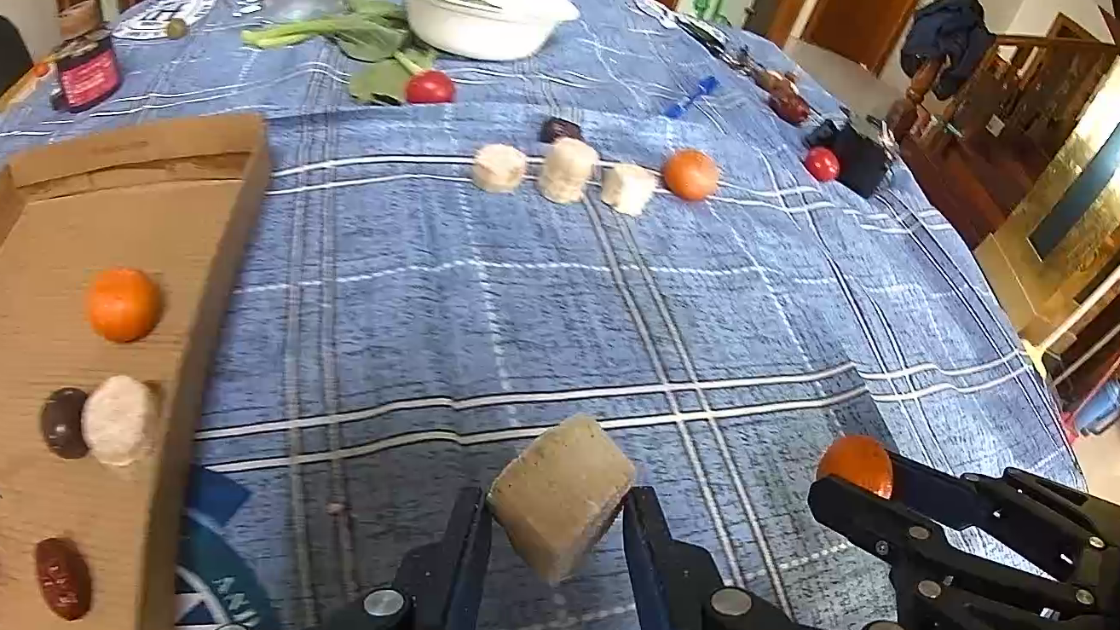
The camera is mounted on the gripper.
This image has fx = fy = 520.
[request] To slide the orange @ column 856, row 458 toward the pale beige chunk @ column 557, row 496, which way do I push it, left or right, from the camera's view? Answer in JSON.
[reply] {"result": "left"}
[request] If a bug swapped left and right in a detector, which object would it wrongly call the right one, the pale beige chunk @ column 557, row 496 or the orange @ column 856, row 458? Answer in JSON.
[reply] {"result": "the pale beige chunk"}
